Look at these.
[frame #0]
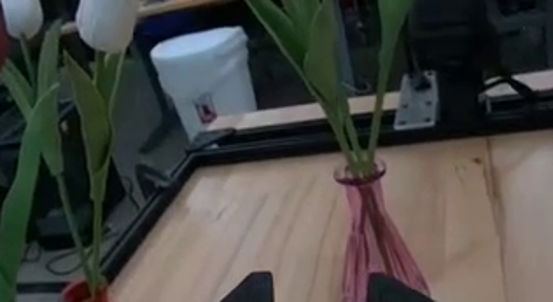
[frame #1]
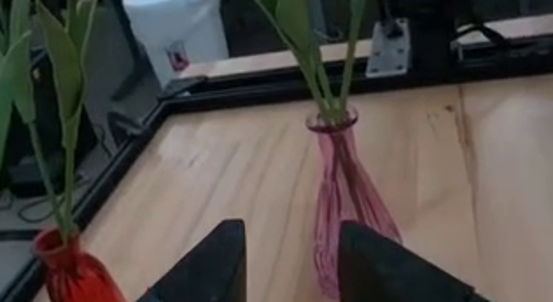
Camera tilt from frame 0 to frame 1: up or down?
Down.

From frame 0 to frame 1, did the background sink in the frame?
No.

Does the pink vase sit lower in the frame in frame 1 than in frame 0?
No.

